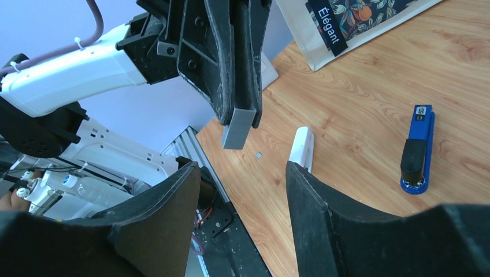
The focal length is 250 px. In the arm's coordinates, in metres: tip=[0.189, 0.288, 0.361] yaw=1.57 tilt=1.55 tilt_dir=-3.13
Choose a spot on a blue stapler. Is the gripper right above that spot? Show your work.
Blue stapler: at (417, 149)
Spot straight below the gripper: (361, 267)
Offset right in the picture ≈ 0.132 m
Offset up in the picture ≈ 0.136 m
Picture right, in the arm's axes = (cos(yaw), sin(yaw)) = (cos(1.57), sin(1.57)) = (0.001, 1.000)
Picture up, in the arm's axes = (-sin(yaw), cos(yaw)) = (-1.000, 0.001)
Move = offset right · picture right + offset up · picture up = 0.132 · (0.001, 1.000) + 0.136 · (-1.000, 0.001) = (-0.136, 0.132) m
Target = tip + move = (0.189, 0.288) + (-0.136, 0.132) = (0.053, 0.420) m
Length of the move = √((-0.136)² + 0.132²) = 0.190 m
Lined up (within 0.02 m)? 0.190 ≥ 0.02, so no
